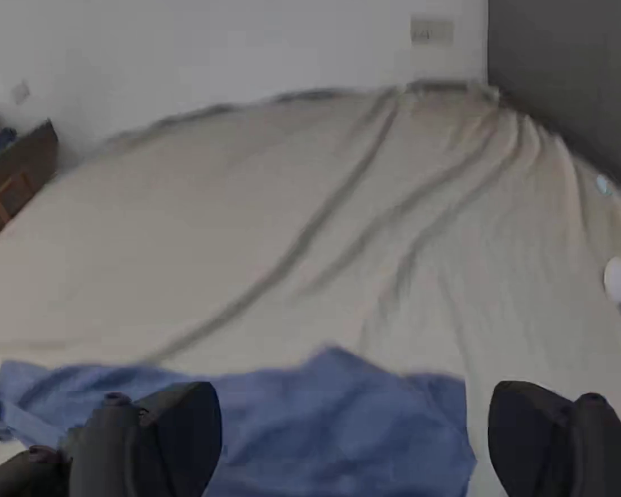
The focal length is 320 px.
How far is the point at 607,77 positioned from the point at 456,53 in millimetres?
804

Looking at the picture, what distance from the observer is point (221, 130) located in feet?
3.48

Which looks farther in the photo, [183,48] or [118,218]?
[183,48]

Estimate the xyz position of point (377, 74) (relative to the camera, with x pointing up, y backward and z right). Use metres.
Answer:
(0.735, -1.205, 0.264)

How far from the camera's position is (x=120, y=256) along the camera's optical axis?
0.57 metres

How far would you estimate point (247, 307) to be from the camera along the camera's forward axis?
0.42m

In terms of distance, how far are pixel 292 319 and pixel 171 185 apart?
0.57 meters

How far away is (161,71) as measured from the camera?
1236 mm

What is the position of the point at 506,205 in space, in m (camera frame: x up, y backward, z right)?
(0.077, -0.487, 0.342)

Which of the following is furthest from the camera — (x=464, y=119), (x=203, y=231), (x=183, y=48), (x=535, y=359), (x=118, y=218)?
(x=183, y=48)

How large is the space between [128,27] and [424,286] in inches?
62.87

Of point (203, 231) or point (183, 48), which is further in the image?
point (183, 48)

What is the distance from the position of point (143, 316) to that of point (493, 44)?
1418 mm

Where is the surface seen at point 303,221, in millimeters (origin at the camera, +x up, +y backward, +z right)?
(45, -545, -12)

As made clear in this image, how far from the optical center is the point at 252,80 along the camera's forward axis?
1262 mm

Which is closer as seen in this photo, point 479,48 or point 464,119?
point 464,119

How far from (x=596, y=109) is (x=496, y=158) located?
0.30 m

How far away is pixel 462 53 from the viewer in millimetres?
1085

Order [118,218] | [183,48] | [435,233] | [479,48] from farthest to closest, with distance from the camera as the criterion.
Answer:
[183,48] > [479,48] > [118,218] > [435,233]

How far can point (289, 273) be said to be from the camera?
45.5cm

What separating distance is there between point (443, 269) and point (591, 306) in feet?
0.71

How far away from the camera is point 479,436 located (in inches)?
9.45

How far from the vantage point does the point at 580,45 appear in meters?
0.48
